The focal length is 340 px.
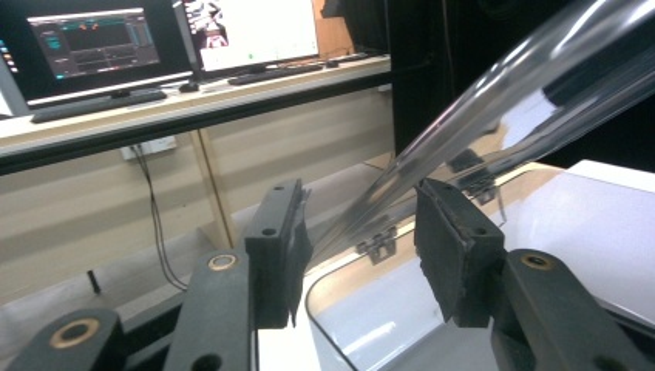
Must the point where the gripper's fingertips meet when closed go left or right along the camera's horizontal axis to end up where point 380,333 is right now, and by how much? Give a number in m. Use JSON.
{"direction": "right", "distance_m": 0.028}

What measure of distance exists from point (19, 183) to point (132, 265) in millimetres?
718

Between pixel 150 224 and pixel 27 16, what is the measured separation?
0.827 m

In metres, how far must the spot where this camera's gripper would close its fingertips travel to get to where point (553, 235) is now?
0.244

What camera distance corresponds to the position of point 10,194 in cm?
97.7

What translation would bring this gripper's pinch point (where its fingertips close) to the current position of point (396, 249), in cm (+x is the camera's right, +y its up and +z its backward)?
(3.3, -3.3, -9.8)

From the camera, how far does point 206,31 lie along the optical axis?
4.707 feet

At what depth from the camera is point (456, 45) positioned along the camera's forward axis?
122.8 centimetres

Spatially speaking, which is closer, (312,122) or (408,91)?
(408,91)

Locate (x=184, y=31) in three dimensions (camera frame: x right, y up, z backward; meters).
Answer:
(-0.602, 0.647, -1.398)

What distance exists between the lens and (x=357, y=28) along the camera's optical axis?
190.8 centimetres

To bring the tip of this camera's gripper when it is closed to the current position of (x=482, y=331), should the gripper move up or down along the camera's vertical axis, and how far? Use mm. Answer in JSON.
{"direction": "down", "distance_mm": 101}

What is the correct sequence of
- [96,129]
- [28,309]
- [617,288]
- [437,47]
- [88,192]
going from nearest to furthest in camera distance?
1. [617,288]
2. [96,129]
3. [88,192]
4. [437,47]
5. [28,309]

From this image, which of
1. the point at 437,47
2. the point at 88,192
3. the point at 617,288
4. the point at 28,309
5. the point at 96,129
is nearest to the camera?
the point at 617,288

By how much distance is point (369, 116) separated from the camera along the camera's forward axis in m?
1.660

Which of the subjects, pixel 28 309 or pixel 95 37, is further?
pixel 28 309

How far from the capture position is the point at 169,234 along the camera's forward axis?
1277 millimetres

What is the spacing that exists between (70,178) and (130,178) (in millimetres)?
165

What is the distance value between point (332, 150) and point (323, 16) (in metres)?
0.802

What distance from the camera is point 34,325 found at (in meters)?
1.307

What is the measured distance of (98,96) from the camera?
4.355 feet

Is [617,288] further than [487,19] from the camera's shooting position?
No

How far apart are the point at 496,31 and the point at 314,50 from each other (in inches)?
34.70

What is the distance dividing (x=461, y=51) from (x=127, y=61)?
129.7 cm

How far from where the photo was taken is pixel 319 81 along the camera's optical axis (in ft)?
3.770

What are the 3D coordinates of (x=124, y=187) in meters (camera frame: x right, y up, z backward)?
(-0.695, -0.006, -1.137)

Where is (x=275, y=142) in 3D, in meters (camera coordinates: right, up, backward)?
(-0.224, 0.184, -1.440)
